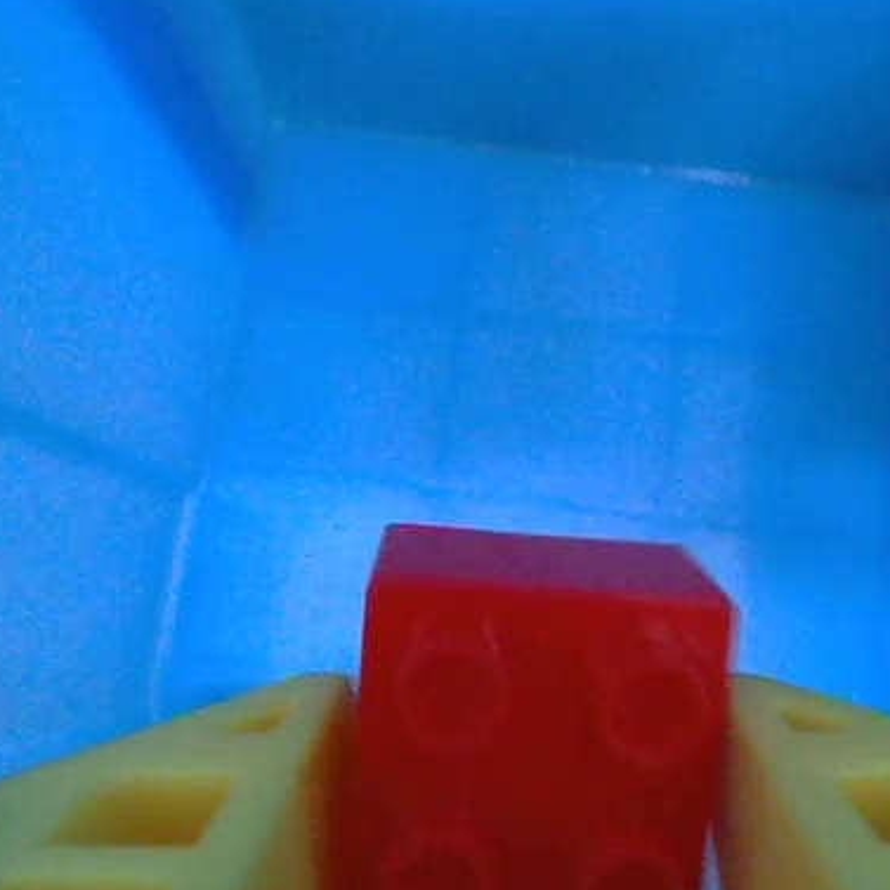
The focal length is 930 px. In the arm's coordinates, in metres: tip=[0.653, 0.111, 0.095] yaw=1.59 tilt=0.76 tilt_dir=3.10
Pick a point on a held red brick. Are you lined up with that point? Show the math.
Held red brick: at (548, 721)
Spot straight below the gripper: (529, 718)
Gap right in the image ~ 0.001 m
Gap up in the image ~ 0.001 m
Image right, in the arm's axes = (cos(yaw), sin(yaw)) = (cos(1.59), sin(1.59)) = (-0.019, 1.000)
Image up, in the arm's axes = (-sin(yaw), cos(yaw)) = (-1.000, -0.019)
Move = gap right * image right + gap up * image up = 0.001 * (-0.019, 1.000) + 0.001 * (-1.000, -0.019) = (-0.001, 0.001) m
Target = tip + move = (0.653, 0.111) + (-0.001, 0.001) = (0.652, 0.112) m
Length of the move = sqrt((-0.001)**2 + 0.001**2) = 0.001 m
Lined up (within 0.02 m)? 0.001 < 0.02, so yes
